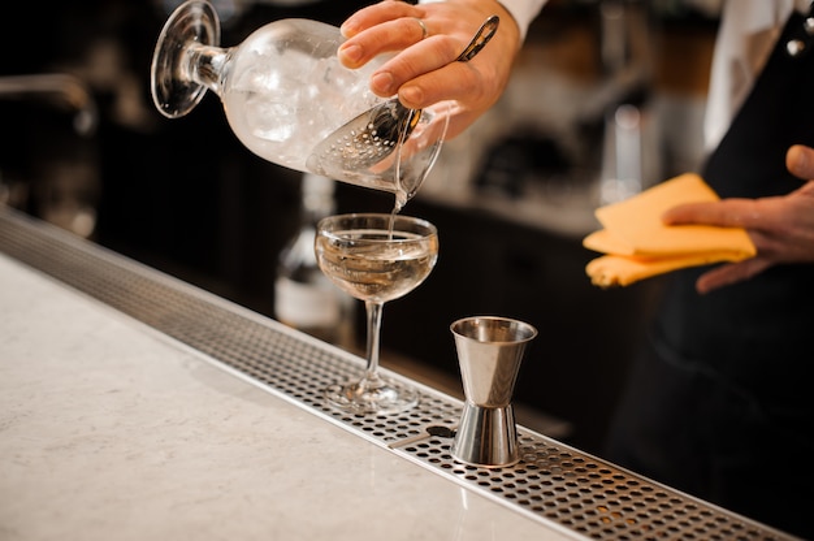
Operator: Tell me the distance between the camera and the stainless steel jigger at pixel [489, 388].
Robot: 94.5 centimetres, roughly.
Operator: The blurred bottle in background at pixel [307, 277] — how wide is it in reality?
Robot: Something like 7.6 centimetres.
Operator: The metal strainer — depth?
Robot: Somewhere near 101.3 centimetres.
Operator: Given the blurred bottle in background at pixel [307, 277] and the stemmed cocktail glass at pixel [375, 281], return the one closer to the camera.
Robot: The stemmed cocktail glass.
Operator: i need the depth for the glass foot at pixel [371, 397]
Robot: That's 105.9 centimetres.
